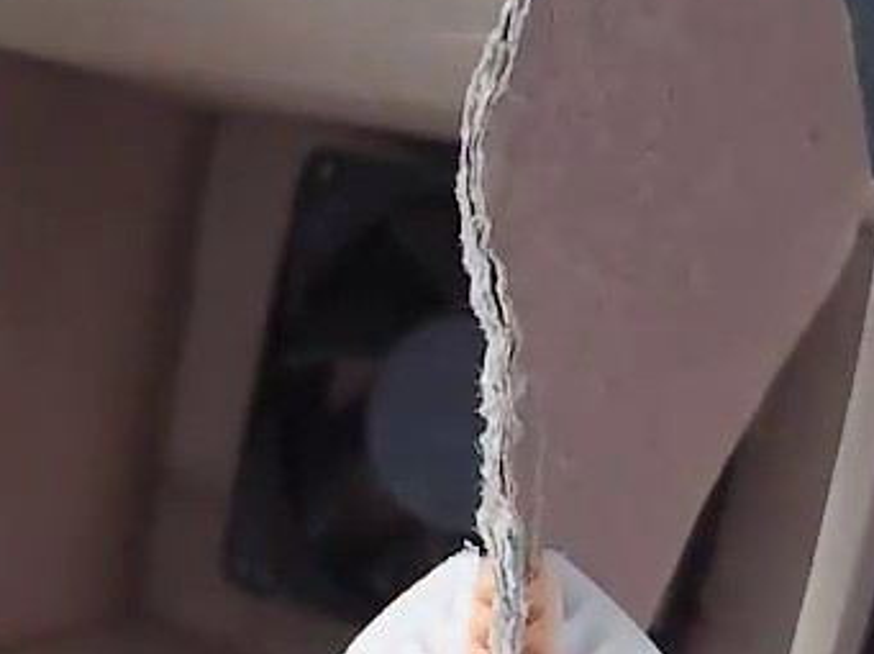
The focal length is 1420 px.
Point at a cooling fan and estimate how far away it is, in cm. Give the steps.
Position in the image: (383, 421)
Edge pixels: (336, 613), (407, 155)
Apparent size = √((407 - 336)² + (613 - 155)²) = 463 px
Actual size ≈ 10.1 cm
Distance from the camera = focal length × actual size / apparent size = 1420 × 10.1 / 463 = 31.0 cm
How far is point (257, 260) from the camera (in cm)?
32.3
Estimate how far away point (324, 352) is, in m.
0.308
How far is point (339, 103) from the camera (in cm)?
28.3
